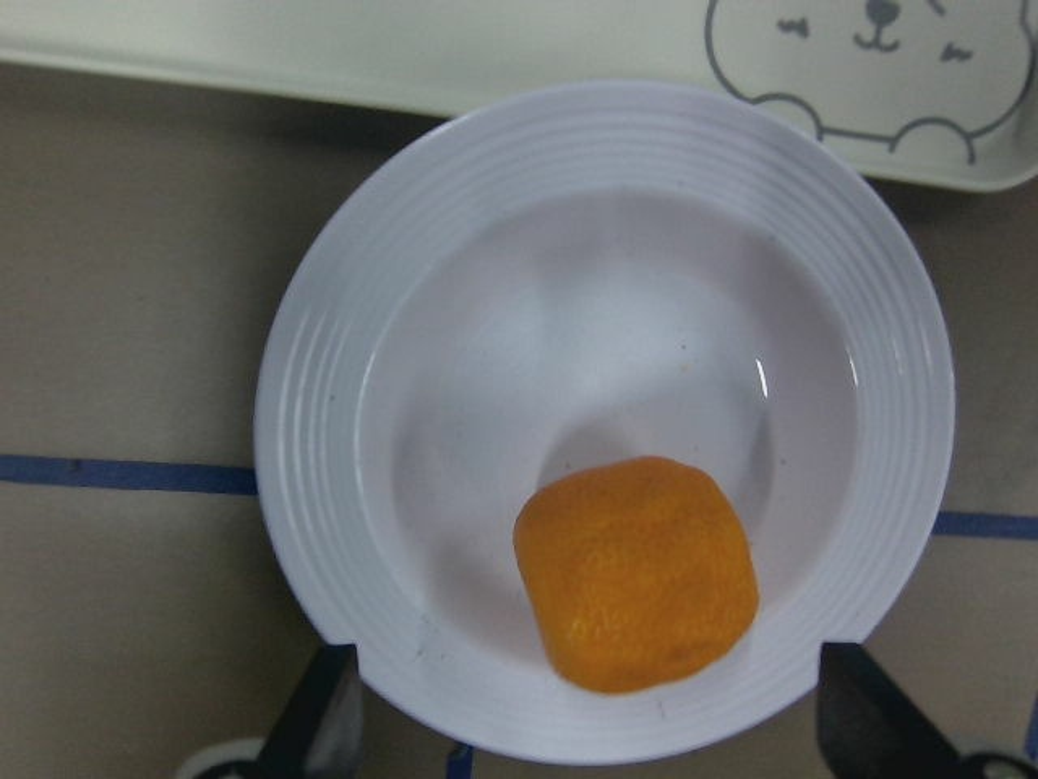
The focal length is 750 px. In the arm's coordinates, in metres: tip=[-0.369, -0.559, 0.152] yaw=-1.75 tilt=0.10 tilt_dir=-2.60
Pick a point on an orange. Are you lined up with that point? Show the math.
Orange: pixel (633, 550)
Where the gripper would land: (542, 516)
Offset right in the picture ≈ 0.026 m
Offset up in the picture ≈ -0.004 m
Picture right, in the arm's axes = (cos(yaw), sin(yaw)) = (cos(-1.75), sin(-1.75)) = (-0.178, -0.984)
Picture up, in the arm's axes = (-sin(yaw), cos(yaw)) = (0.984, -0.178)
Move = offset right · picture right + offset up · picture up = 0.026 · (-0.178, -0.984) + (-0.004) · (0.984, -0.178) = (-0.009, -0.025) m
New position = tip + move = (-0.369, -0.559) + (-0.009, -0.025) = (-0.378, -0.584) m
Length of the move = √((-0.009)² + (-0.025)²) = 0.027 m
Lined up (within 0.02 m)? 0.027 ≥ 0.02, so no
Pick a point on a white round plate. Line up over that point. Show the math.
White round plate: pixel (600, 271)
Where the gripper would land: (542, 516)
Offset right in the picture ≈ 0.026 m
Offset up in the picture ≈ 0.079 m
Picture right, in the arm's axes = (cos(yaw), sin(yaw)) = (cos(-1.75), sin(-1.75)) = (-0.178, -0.984)
Picture up, in the arm's axes = (-sin(yaw), cos(yaw)) = (0.984, -0.178)
Move = offset right · picture right + offset up · picture up = 0.026 · (-0.178, -0.984) + 0.079 · (0.984, -0.178) = (0.073, -0.040) m
New position = tip + move = (-0.369, -0.559) + (0.073, -0.040) = (-0.296, -0.599) m
Length of the move = √(0.073² + (-0.040)²) = 0.083 m
Lined up before moving (within 0.02 m)? 0.083 ≥ 0.02, so no
